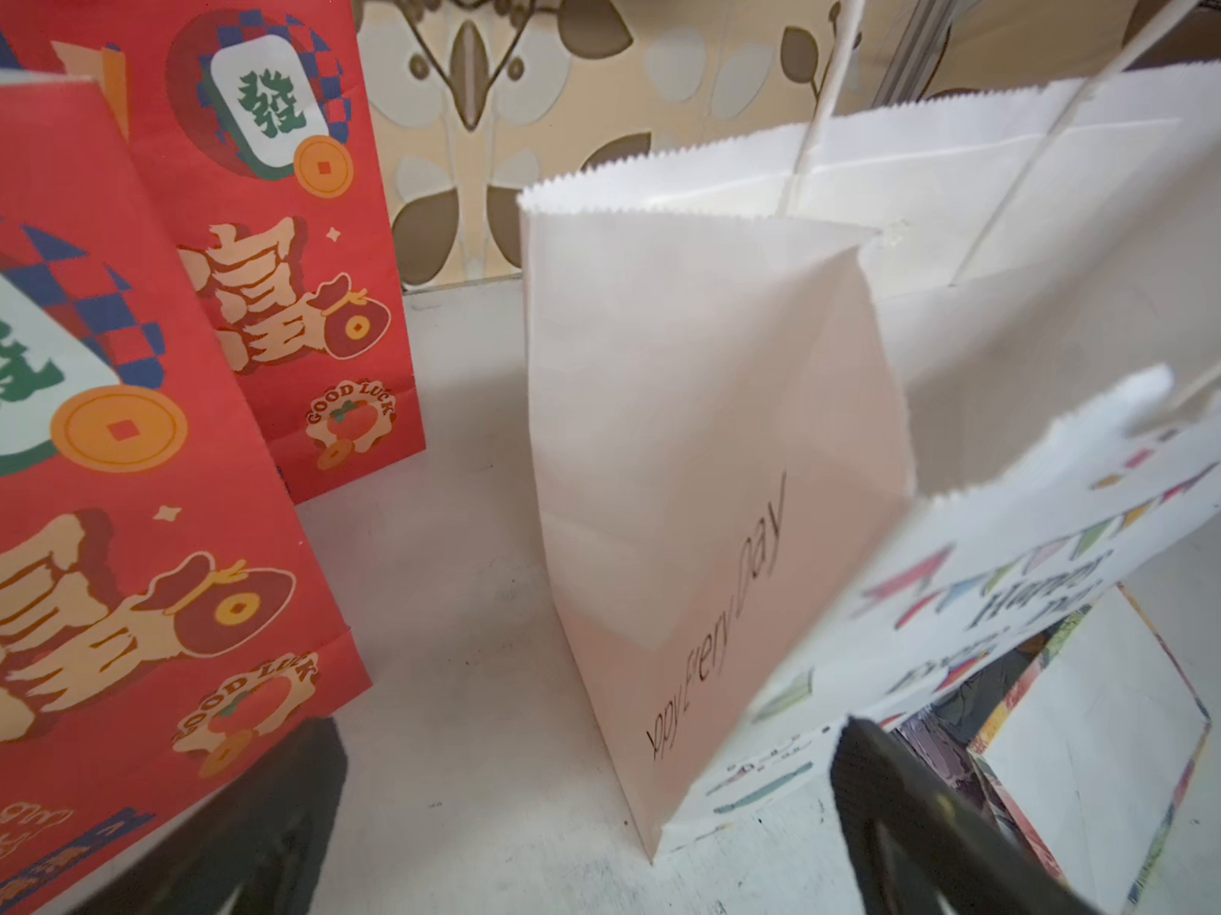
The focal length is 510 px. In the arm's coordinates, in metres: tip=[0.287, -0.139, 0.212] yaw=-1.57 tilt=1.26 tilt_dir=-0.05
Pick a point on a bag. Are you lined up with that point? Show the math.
Bag: pixel (104, 634)
Where the gripper would land if it went straight down: (524, 903)
Error right in the picture: about -0.144 m
Error up in the picture: about 0.046 m
Picture right, in the arm's axes = (cos(yaw), sin(yaw)) = (cos(-1.57), sin(-1.57)) = (0.001, -1.000)
Picture up, in the arm's axes = (-sin(yaw), cos(yaw)) = (1.000, 0.001)
Move = error right * picture right + error up * picture up = -0.144 * (0.001, -1.000) + 0.046 * (1.000, 0.001) = (0.046, 0.144) m
Goal = tip + move = (0.287, -0.139) + (0.046, 0.144) = (0.333, 0.005) m
Length of the move = sqrt(0.046^2 + 0.144^2) = 0.151 m
Lined up (within 0.02 m)? 0.151 >= 0.02, so no
